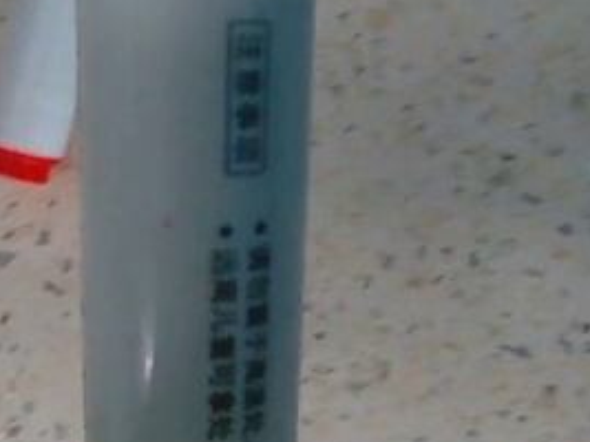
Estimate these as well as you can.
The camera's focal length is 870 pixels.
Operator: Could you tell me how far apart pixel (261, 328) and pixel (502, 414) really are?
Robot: Approx. 11.0 centimetres
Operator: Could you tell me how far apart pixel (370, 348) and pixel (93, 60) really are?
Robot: Approx. 11.2 centimetres
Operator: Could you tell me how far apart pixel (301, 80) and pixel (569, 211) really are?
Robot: Approx. 10.6 centimetres
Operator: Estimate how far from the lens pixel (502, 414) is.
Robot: Approx. 15.9 centimetres
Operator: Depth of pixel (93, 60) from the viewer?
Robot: Approx. 5.6 centimetres
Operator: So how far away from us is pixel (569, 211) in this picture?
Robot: Approx. 15.5 centimetres
